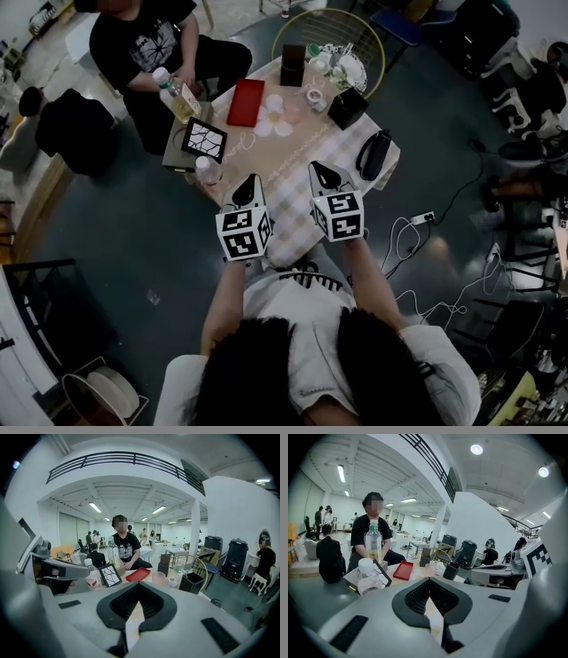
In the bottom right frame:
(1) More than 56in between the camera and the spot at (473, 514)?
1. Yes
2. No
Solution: 1.
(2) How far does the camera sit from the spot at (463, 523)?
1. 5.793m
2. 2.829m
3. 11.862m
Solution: 2.
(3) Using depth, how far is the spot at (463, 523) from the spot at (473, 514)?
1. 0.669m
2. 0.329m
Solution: 1.
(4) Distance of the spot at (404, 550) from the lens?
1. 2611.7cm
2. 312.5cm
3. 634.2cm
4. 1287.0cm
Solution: 2.
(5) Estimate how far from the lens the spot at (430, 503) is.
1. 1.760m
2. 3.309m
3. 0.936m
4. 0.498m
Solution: 2.
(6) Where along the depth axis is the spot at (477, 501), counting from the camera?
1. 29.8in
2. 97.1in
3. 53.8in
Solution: 2.
